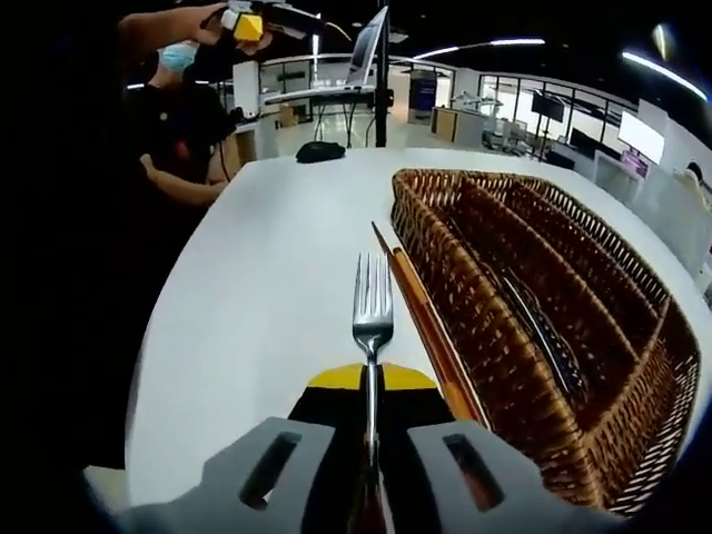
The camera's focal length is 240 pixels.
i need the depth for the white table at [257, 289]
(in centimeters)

about 16.9 cm

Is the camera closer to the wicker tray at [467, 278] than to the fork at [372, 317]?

yes

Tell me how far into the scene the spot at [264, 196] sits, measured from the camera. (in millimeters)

about 303 mm

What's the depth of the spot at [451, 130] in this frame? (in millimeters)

about 4237 mm

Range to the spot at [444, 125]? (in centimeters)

about 441.1 cm

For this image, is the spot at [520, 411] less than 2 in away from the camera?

no

